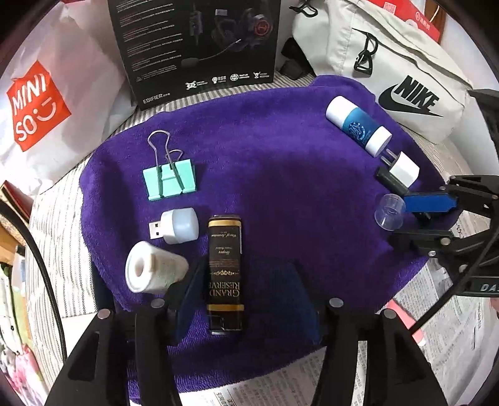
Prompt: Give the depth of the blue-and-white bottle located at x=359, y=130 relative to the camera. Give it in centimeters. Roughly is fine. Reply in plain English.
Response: The distance from the camera to the blue-and-white bottle located at x=359, y=130 is 16 cm.

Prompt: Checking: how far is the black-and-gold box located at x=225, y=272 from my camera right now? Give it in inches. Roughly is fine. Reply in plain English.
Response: From the viewpoint of this photo, the black-and-gold box located at x=225, y=272 is 4 in away.

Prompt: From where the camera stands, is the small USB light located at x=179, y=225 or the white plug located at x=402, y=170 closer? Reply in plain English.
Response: Comparing how far the small USB light located at x=179, y=225 and the white plug located at x=402, y=170 are from the camera, the nearer is the small USB light.

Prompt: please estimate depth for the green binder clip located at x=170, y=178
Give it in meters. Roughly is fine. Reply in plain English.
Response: The green binder clip located at x=170, y=178 sits 0.14 m from the camera.

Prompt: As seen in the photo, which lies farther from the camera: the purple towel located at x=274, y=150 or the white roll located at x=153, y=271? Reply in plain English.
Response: Measured from the camera, the farther of the purple towel located at x=274, y=150 and the white roll located at x=153, y=271 is the purple towel.

